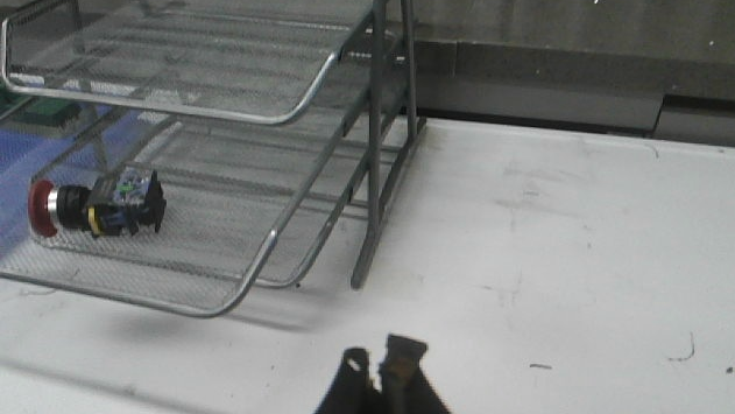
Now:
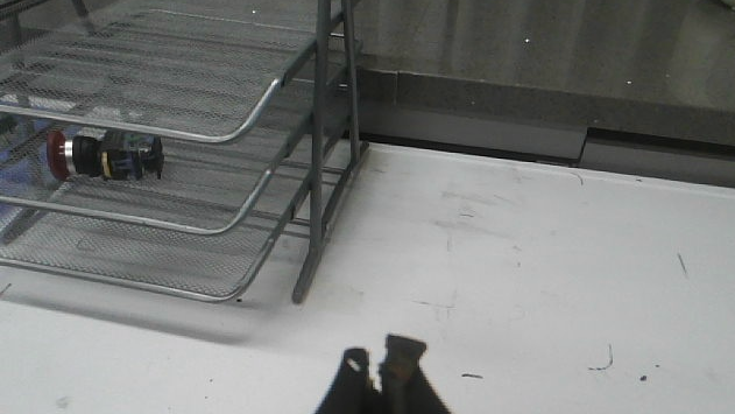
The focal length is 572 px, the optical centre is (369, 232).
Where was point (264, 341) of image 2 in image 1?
[324, 326]
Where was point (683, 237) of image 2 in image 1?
out of view
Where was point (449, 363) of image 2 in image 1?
[515, 352]
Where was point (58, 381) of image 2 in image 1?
[126, 366]
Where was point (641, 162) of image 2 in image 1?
[724, 132]
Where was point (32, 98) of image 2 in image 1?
[92, 83]
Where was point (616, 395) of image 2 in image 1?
[700, 389]
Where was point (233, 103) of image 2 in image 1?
[289, 81]
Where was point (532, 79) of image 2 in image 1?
[604, 45]
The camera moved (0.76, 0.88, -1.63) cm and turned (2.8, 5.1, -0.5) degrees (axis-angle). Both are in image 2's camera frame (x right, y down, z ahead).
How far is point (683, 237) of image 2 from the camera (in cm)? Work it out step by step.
Match in image 1: out of view, so can't triangulate
Depth by eye ~ 58.6 cm
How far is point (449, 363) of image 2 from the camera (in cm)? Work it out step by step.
Match in image 1: (515, 352)
Lens distortion: small
With the camera's turn undone = (515, 352) rotated by (-2.8, -5.1, 0.5) degrees = (462, 380)
Disparity in y = 380 - 363 = 17 px
Pixels from centre = 380 - 232 = 148 px
Depth = (focal length * move down - pixels from centre * move ahead) / disparity = (572 * 0.88 - 148 * (-1.63)) / 17 = (503.36 - (-241.24)) / 17 = 744.6 / 17 = 43.8 cm
